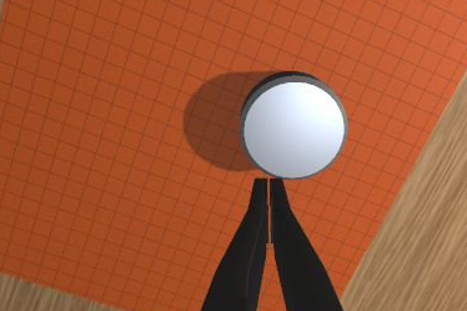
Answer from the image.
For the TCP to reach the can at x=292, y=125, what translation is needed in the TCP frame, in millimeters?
19 to the right, then 3 up, then 106 forward

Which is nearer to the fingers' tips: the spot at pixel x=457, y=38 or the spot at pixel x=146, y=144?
spot at pixel x=146, y=144

